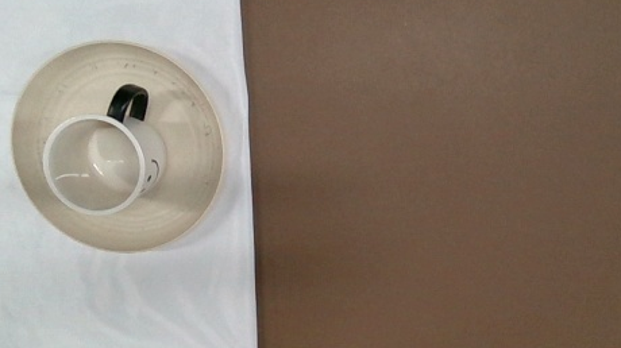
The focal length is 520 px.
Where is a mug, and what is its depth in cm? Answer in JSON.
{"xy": [104, 161], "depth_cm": 57.9}
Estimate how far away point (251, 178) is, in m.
0.596
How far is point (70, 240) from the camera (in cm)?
60.0
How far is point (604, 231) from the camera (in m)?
0.613
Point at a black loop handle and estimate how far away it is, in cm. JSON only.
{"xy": [131, 96], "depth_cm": 50.7}
